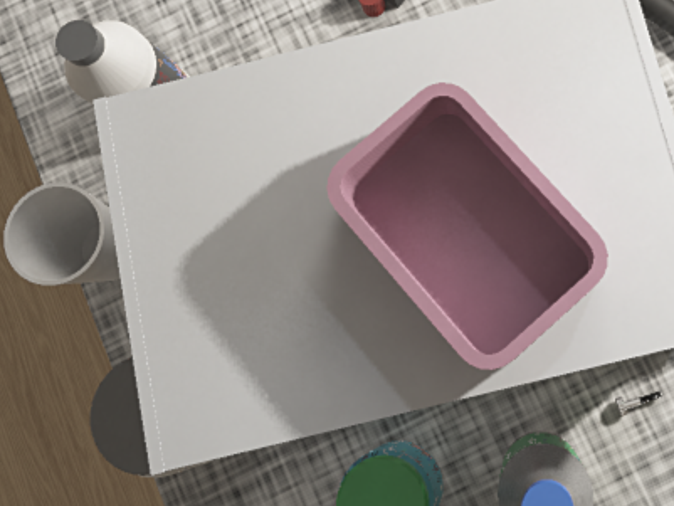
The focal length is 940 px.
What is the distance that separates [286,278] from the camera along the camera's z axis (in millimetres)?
551

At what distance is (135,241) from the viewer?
1.874ft

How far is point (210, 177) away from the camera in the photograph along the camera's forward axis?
1.860 ft

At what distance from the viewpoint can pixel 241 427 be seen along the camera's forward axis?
0.55 meters

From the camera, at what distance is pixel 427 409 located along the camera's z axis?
74.8 cm

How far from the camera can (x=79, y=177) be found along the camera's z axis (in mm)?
826

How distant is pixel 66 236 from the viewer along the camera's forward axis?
79.0 centimetres

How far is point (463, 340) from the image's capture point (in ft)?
1.59

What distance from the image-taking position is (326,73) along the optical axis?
561 millimetres
